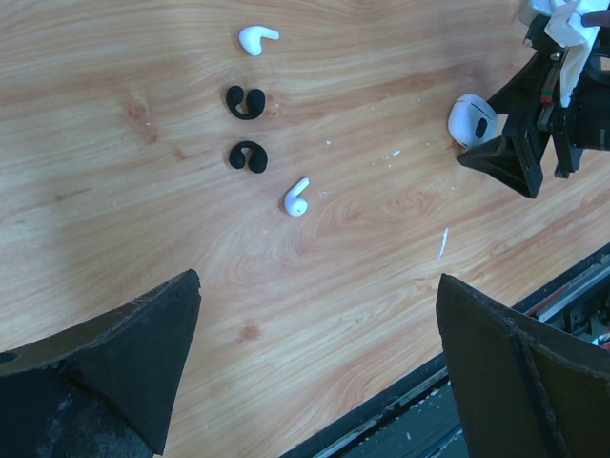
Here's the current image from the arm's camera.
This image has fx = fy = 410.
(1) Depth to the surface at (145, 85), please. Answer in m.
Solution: Approx. 0.266 m.
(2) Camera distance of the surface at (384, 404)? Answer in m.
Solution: Approx. 0.396 m.
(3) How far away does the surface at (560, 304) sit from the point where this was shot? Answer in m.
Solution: Approx. 0.512 m.
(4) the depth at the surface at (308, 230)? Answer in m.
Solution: Approx. 0.333 m.
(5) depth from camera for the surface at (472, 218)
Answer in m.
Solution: Approx. 0.419 m.
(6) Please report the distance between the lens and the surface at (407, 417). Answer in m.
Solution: Approx. 0.410 m.
